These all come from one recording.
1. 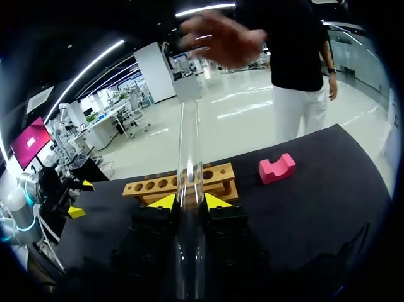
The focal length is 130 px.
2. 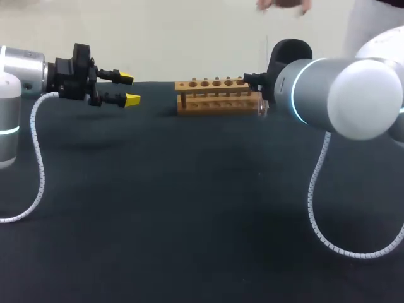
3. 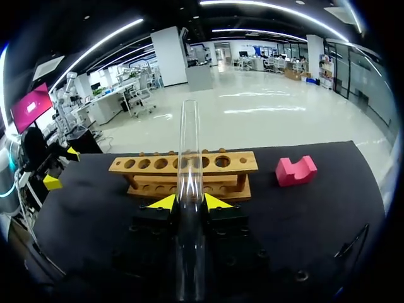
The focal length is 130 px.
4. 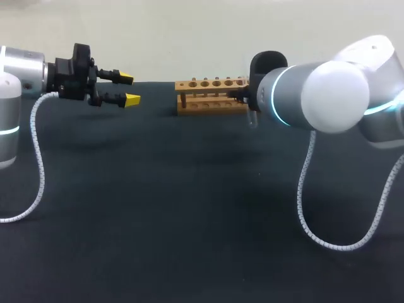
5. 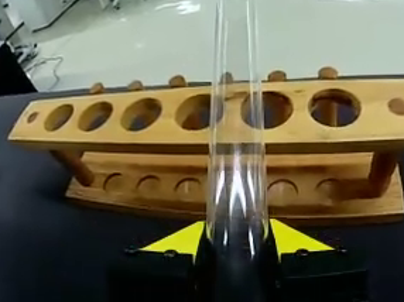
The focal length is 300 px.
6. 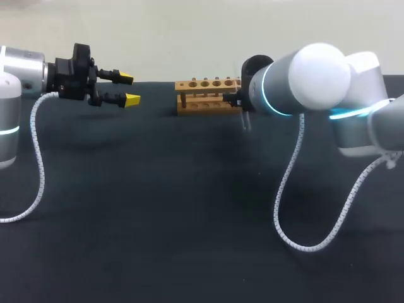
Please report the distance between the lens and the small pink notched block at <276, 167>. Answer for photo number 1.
The scene depth at the small pink notched block at <276, 167> is 26 cm.
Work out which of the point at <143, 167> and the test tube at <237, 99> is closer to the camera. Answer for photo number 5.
When the point at <143, 167> and the test tube at <237, 99> are compared by distance to the camera, the closer is the test tube at <237, 99>.
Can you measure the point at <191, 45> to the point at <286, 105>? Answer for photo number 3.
The point at <191, 45> and the point at <286, 105> are 512 cm apart.
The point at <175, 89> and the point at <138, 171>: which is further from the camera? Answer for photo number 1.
From the camera's viewpoint, the farther of the point at <175, 89> and the point at <138, 171> is the point at <175, 89>.
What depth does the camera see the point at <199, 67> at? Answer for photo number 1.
The point at <199, 67> is at a depth of 527 cm.
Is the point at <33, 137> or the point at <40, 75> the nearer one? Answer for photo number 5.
Of the point at <33, 137> and the point at <40, 75>, the lower depth value goes to the point at <33, 137>.
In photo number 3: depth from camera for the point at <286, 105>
By my estimate, the point at <286, 105> is 222 cm from the camera.
